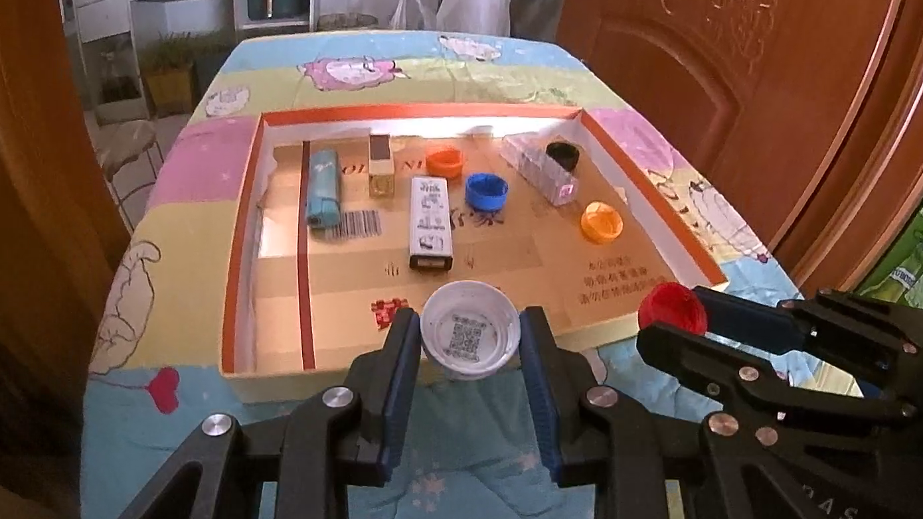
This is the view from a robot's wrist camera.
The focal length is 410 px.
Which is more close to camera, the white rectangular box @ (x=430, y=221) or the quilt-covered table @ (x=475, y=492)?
The quilt-covered table.
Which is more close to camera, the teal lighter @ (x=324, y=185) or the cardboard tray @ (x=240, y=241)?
The cardboard tray.
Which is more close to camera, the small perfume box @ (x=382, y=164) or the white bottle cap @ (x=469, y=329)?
The white bottle cap.
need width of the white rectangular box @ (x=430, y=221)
2.6 centimetres.
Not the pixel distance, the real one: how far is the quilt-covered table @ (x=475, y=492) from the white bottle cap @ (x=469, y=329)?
9.3 centimetres.
